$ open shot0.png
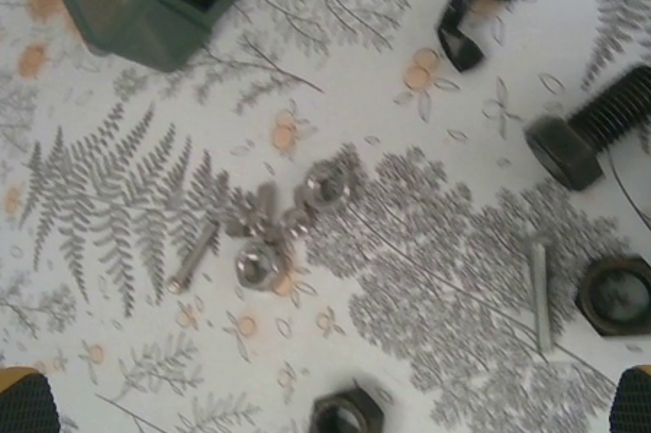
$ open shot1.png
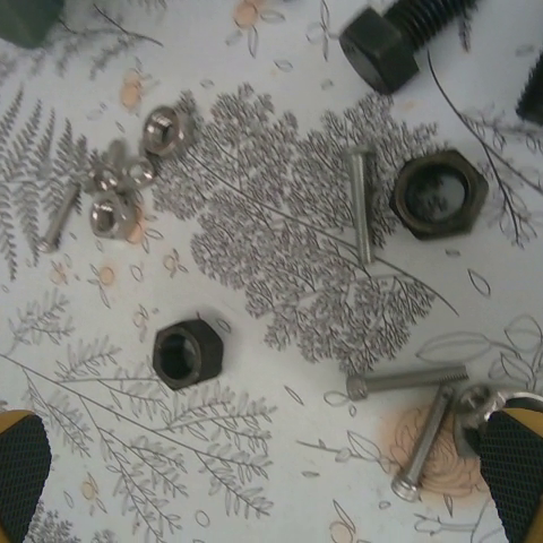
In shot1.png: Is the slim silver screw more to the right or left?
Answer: right
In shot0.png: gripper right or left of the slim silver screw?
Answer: right
